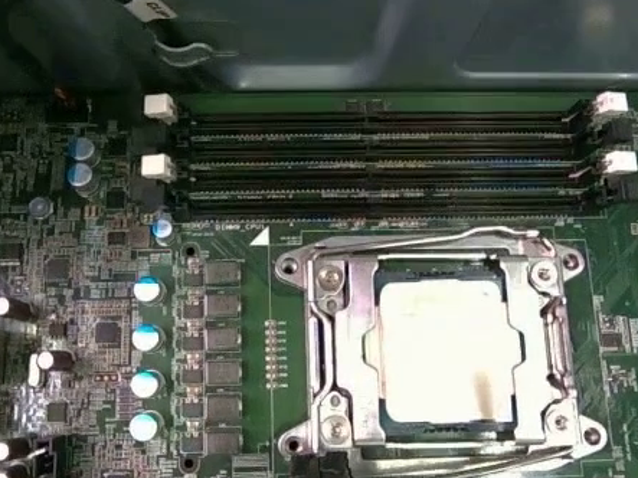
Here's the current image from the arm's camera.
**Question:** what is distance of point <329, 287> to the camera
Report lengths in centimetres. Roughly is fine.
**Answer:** 18 cm.

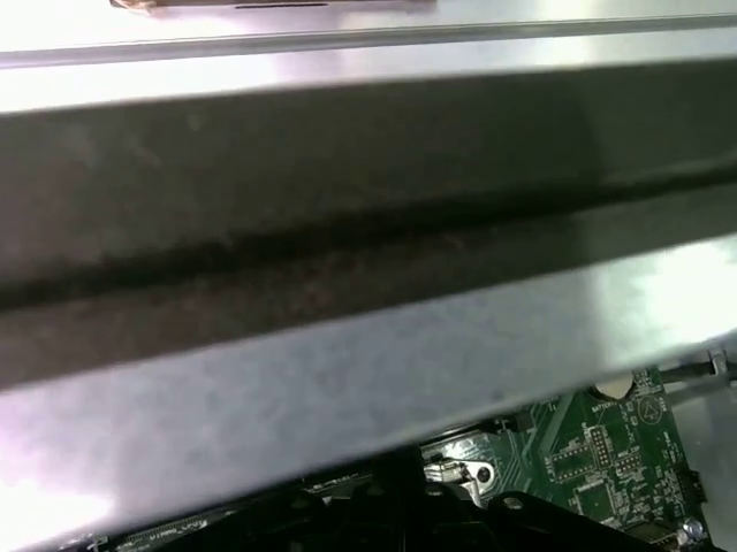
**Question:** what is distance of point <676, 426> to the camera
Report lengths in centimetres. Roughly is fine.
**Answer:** 20 cm.

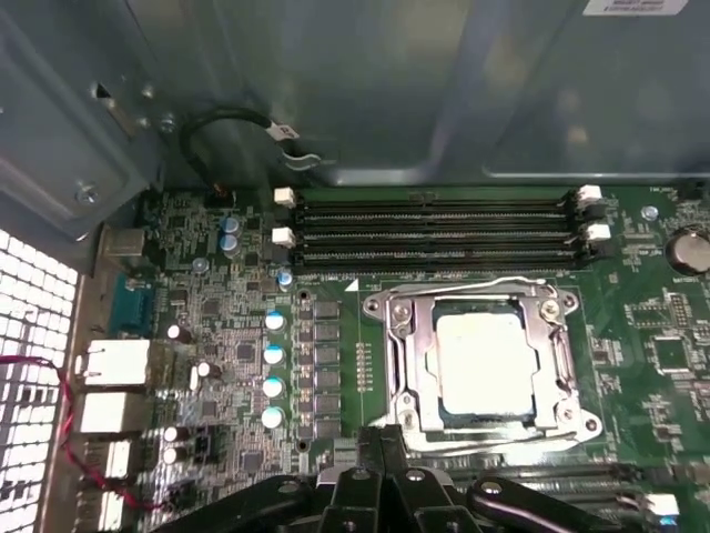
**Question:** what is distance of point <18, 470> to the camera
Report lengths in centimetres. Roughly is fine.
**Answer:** 14 cm.

